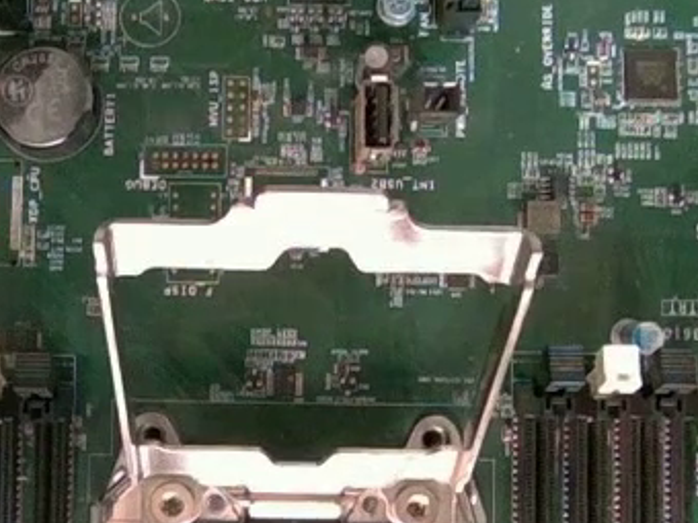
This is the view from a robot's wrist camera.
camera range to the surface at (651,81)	18 centimeters
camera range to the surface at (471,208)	17 centimeters
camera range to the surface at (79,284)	16 centimeters
